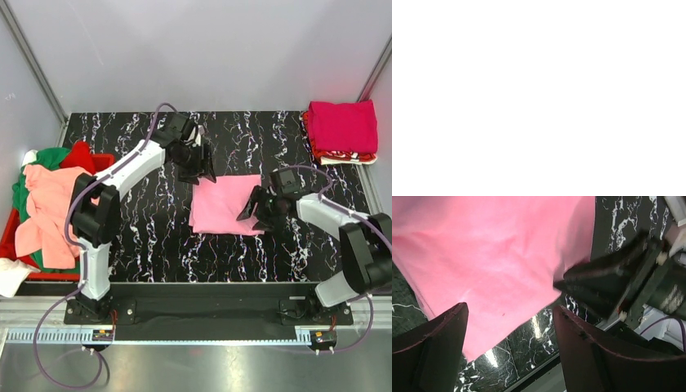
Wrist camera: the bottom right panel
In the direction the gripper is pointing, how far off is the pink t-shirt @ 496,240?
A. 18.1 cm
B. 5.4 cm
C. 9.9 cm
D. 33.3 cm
C
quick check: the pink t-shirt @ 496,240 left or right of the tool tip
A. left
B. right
A
